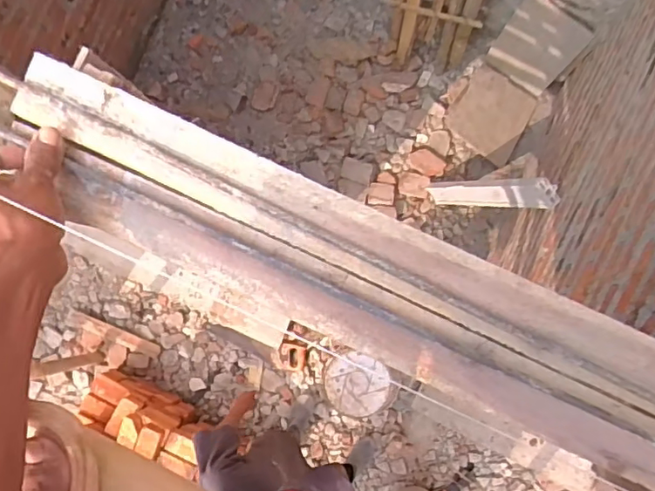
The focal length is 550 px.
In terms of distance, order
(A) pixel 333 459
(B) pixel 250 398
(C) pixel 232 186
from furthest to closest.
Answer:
1. (A) pixel 333 459
2. (B) pixel 250 398
3. (C) pixel 232 186

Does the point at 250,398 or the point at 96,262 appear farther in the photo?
the point at 96,262

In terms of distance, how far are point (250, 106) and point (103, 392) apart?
4.443 feet

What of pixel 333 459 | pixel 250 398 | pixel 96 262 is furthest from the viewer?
pixel 96 262

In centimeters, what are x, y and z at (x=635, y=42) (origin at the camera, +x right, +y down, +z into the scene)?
(89.1, -57.9, 163.1)

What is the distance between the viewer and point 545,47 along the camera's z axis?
7.319 feet

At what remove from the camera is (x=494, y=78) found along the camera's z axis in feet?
7.904

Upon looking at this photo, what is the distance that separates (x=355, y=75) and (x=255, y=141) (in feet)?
1.701

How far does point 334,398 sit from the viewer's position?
199.8 centimetres

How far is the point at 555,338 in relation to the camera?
451 mm

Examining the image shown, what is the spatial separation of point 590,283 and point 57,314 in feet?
7.216

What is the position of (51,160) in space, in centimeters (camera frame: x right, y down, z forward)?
(-22.6, -6.7, 47.2)

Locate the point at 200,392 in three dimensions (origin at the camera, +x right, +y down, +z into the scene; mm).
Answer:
(-564, 659, 2402)

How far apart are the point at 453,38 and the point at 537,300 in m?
2.040

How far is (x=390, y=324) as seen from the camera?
18.26 inches

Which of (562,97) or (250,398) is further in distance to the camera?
(562,97)

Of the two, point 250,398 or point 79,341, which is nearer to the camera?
point 250,398

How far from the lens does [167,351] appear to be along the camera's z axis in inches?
95.65

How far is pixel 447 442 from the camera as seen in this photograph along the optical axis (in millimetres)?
2226

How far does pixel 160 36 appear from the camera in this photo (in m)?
2.602

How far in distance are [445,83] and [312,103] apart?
0.576 meters

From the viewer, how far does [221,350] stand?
7.886 feet

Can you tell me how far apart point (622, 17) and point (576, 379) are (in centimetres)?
190.0
